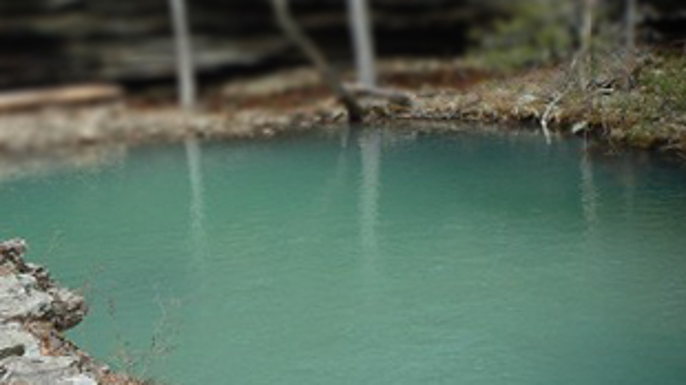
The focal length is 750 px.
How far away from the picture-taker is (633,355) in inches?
245

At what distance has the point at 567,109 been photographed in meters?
8.95

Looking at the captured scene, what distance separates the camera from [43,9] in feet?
73.7

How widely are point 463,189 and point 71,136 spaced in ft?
38.8

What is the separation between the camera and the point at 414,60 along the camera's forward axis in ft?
66.2

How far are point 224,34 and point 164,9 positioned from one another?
1.74 metres

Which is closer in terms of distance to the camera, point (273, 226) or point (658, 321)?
point (658, 321)

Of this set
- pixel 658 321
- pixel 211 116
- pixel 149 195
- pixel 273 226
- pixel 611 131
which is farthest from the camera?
pixel 211 116

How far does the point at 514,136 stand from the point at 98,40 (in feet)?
52.8

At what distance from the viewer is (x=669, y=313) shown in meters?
6.72

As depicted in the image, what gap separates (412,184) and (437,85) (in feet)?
12.2

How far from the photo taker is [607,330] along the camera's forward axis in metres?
6.68

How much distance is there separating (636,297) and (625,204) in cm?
165

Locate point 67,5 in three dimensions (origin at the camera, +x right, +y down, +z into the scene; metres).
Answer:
(-7.44, -5.07, 22.21)

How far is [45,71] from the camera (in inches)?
915

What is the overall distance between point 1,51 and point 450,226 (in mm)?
18348

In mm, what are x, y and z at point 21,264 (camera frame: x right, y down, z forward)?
(-3920, 917, 9770)

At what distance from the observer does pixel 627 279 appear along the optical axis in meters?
7.41

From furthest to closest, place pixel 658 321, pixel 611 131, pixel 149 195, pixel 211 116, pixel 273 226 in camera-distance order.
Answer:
pixel 211 116 > pixel 149 195 > pixel 273 226 > pixel 611 131 > pixel 658 321

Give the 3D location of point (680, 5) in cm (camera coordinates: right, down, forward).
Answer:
(688, -382, 1478)

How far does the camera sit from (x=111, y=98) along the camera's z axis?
22387mm

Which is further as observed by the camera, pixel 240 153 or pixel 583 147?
pixel 240 153

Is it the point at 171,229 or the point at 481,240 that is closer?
the point at 481,240
